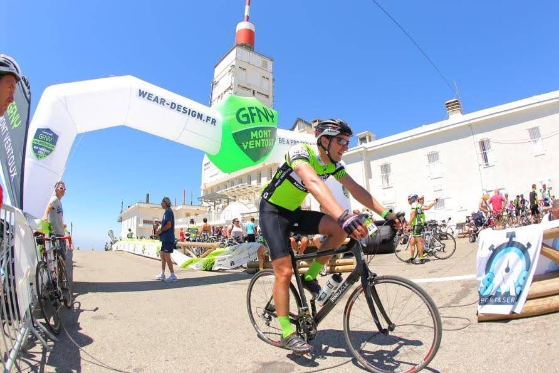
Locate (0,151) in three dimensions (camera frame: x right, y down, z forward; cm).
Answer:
(-412, -52, 466)

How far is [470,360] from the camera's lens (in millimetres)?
2298

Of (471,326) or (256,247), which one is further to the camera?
(256,247)

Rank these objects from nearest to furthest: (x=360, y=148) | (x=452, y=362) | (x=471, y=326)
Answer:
(x=452, y=362)
(x=471, y=326)
(x=360, y=148)

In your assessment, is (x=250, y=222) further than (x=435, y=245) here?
Yes

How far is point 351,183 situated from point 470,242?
39.8 feet

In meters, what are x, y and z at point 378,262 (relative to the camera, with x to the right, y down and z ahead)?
(2.73, 2.11, 8.69)

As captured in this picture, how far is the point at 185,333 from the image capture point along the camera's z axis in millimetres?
3398

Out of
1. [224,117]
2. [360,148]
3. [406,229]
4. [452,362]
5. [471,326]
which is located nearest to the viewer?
[452,362]

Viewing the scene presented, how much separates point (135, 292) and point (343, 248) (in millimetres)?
4561

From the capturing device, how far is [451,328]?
2.96 metres

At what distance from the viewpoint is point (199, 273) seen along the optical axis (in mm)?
8185

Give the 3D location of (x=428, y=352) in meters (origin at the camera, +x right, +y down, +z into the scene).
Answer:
(1.04, 1.15, 2.19)

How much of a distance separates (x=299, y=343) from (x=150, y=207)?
7424cm

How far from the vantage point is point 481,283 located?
3.16 meters

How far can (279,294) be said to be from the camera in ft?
8.81

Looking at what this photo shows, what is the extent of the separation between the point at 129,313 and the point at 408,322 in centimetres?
358

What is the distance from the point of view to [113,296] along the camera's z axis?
5.22 m

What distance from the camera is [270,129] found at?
29.2 ft

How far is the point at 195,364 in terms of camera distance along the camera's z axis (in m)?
2.62

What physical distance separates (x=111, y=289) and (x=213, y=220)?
3357 cm

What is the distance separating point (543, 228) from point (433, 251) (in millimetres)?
5726

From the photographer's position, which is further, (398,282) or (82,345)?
(82,345)
